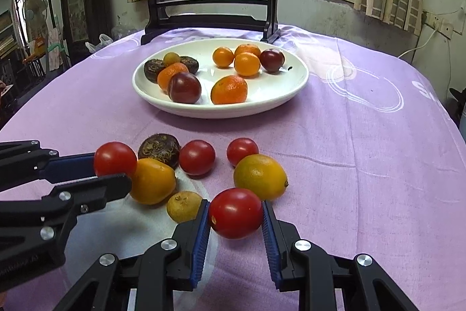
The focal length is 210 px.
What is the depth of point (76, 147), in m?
0.208
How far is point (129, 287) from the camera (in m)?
0.062
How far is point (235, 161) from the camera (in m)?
0.180
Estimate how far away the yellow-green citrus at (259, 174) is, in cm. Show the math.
Physical span ≈ 4.1 cm
Endpoints: (237, 164), (286, 188)
Span in the image = √((286 - 237)² + (188 - 164)²) = 55 px
Distance from the camera = focal length · physical span / span in the image = 210 · 4.1 / 55 = 15.7 cm
